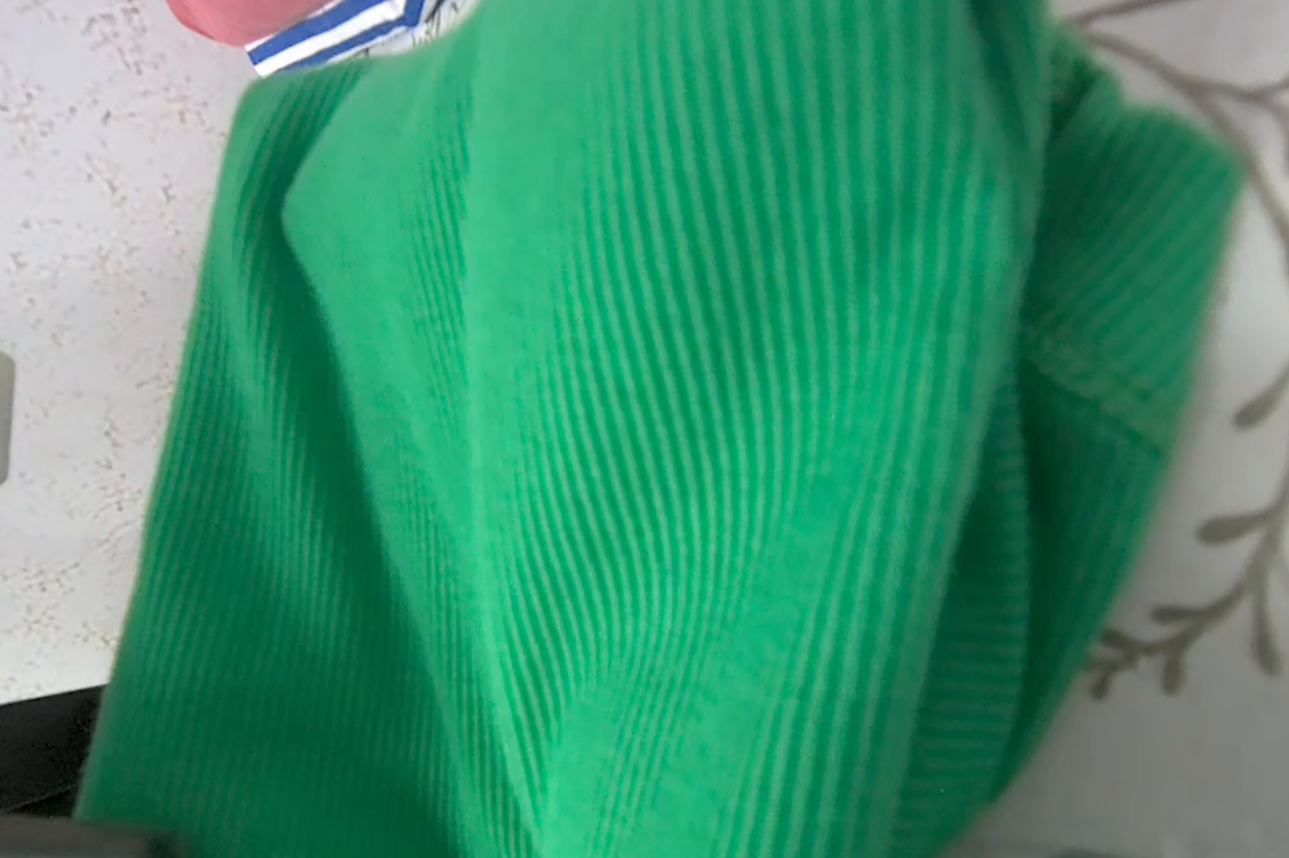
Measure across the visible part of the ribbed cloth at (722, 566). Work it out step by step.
True span ≈ 11.5 cm
Edge pixels: (165, 441), (1086, 649)
Span in the image = sqrt((1086 - 165)^2 + (649 - 441)^2) = 944 px
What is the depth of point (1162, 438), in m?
0.069
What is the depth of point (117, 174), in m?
0.477
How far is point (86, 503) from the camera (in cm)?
52.9
